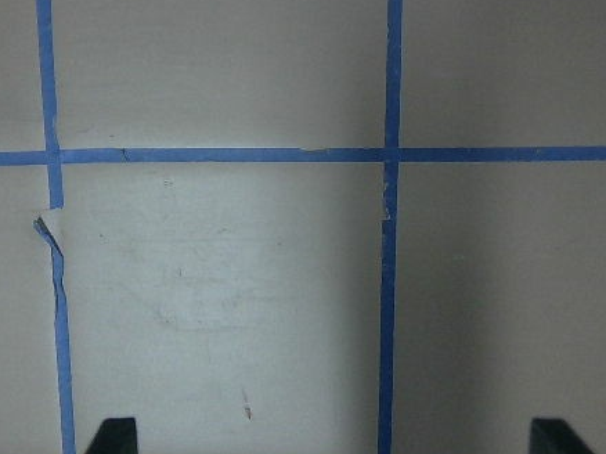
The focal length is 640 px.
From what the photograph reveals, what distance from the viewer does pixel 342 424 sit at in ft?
1.60

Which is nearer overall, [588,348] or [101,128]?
[101,128]

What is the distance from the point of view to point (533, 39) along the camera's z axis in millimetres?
435

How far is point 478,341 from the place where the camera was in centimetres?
47.6

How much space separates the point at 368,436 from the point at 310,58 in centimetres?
28.2

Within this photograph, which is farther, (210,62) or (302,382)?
(302,382)

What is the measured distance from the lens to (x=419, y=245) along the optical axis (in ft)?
1.51

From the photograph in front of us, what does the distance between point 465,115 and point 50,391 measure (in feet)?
1.20

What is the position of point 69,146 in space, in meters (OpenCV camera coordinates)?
(-0.165, -0.057, 0.447)

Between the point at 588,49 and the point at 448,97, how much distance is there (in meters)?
0.10

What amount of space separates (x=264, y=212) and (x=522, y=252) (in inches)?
7.32

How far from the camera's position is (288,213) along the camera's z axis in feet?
1.50

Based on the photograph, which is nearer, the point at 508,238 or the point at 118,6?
the point at 118,6

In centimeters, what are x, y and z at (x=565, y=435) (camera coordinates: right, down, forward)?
(5.5, 4.4, 13.8)

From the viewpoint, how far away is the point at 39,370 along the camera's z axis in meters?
0.48

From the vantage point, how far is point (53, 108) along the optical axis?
0.44 meters

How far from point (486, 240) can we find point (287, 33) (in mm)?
202

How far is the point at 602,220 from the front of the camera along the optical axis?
460mm

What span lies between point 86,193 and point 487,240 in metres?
0.29

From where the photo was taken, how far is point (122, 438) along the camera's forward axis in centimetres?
13.6

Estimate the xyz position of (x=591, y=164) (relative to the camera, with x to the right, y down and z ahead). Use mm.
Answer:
(201, -44, 452)
